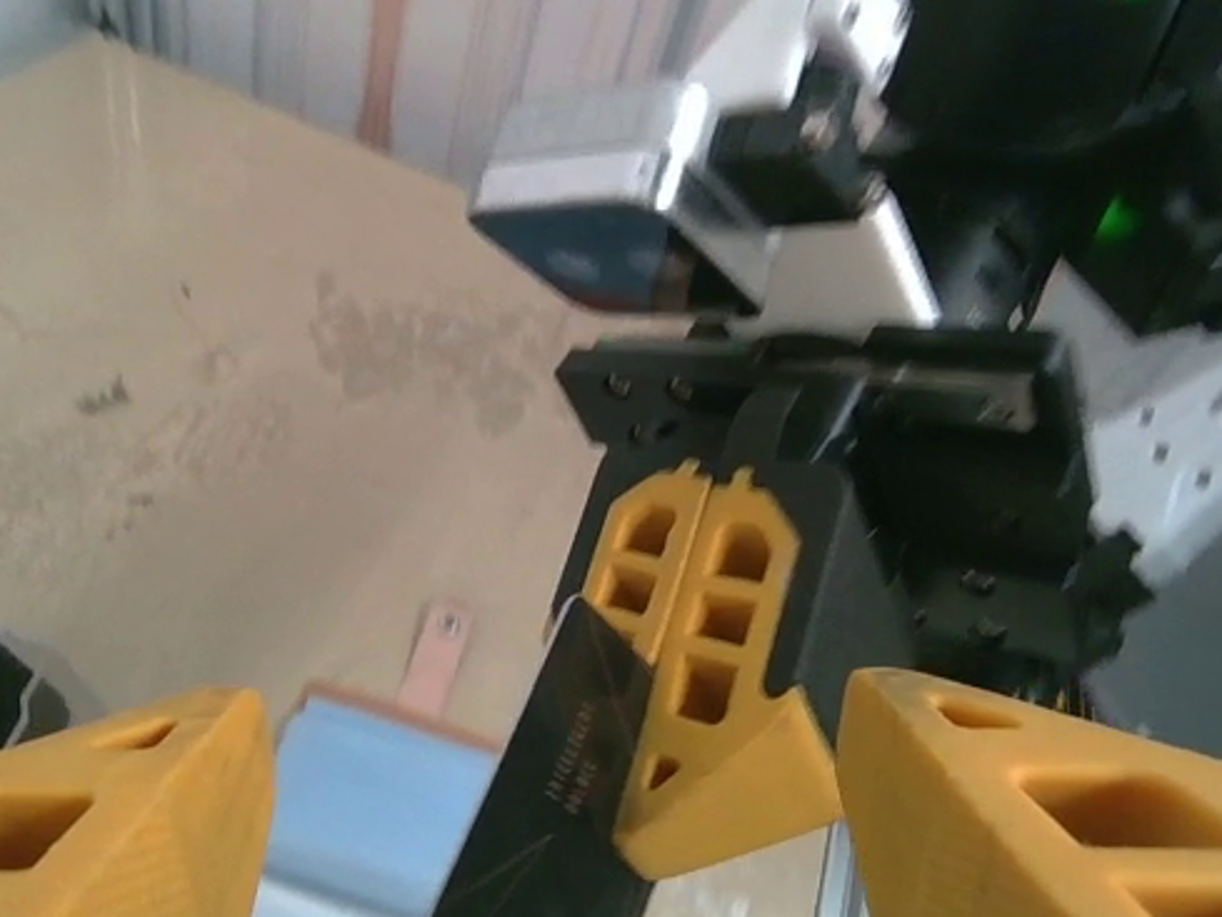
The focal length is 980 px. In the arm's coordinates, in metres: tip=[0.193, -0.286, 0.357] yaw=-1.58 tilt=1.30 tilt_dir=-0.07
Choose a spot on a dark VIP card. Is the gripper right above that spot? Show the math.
Dark VIP card: at (538, 890)
Going straight down, the gripper lands at: (458, 913)
Error right in the image: about 0.013 m
Error up in the image: about 0.007 m
Image right, in the arm's axes = (cos(yaw), sin(yaw)) = (cos(-1.58), sin(-1.58)) = (-0.009, -1.000)
Image up, in the arm's axes = (-sin(yaw), cos(yaw)) = (1.000, -0.009)
Move = error right * image right + error up * image up = 0.013 * (-0.009, -1.000) + 0.007 * (1.000, -0.009) = (0.007, -0.013) m
Target = tip + move = (0.193, -0.286) + (0.007, -0.013) = (0.200, -0.299) m
Distance to move = sqrt(0.007^2 + (-0.013)^2) = 0.015 m
Lined up (within 0.02 m)? 0.015 < 0.02, so yes
